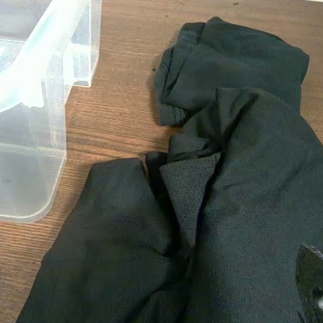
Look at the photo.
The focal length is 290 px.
Input: What lateral correction lines the TCP up with the black garment at (x=254, y=180)?
Output: right by 8 centimeters
Input: Project the fingertip-to-black garment at (x=254, y=180) vector onto the approach axis: how long is it?
Output: 10 centimeters
